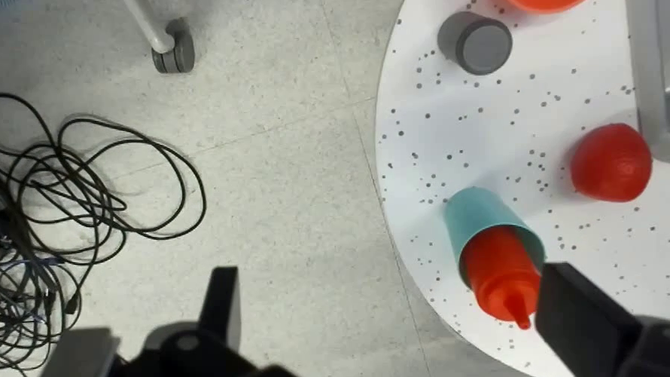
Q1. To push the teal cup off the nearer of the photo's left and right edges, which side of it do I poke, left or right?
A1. left

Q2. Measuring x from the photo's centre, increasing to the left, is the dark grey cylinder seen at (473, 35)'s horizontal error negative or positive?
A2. negative

